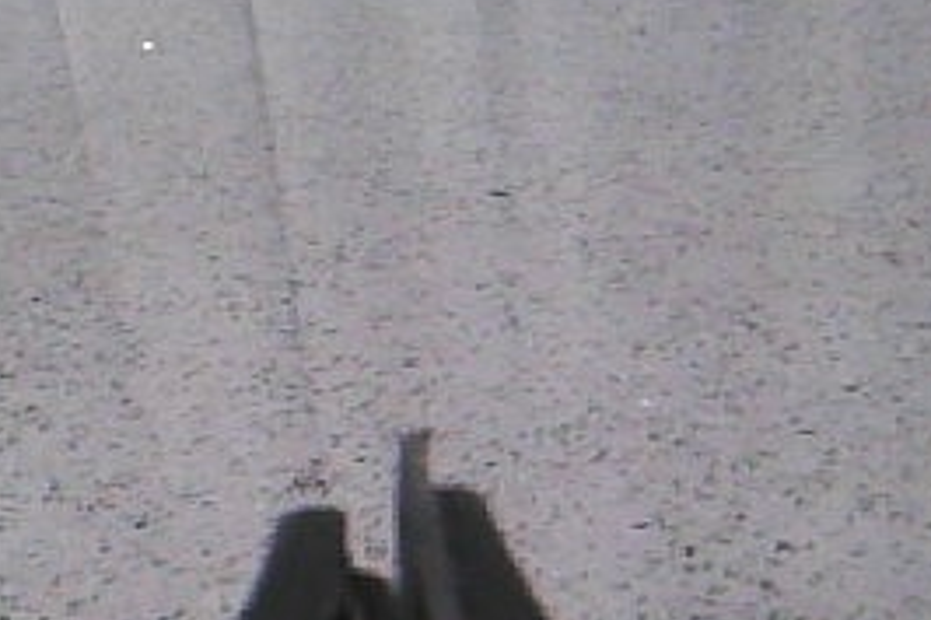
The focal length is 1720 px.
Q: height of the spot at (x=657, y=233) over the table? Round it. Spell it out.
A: zero inches
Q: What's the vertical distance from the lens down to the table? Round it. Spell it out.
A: seven inches
